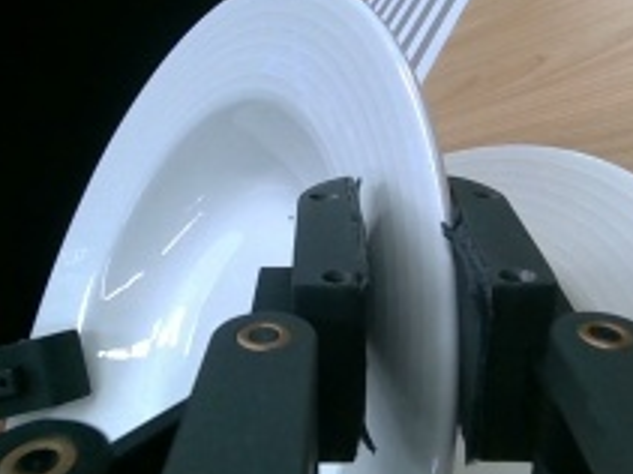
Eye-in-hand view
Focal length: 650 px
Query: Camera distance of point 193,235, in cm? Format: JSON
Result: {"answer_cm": 21.7}
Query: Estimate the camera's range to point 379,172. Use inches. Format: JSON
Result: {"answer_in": 4.1}
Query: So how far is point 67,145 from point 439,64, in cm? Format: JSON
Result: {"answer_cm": 100.1}
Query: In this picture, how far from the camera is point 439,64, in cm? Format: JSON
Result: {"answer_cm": 37.4}
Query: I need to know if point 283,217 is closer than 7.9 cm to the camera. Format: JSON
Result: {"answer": false}
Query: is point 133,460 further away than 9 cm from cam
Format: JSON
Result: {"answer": false}
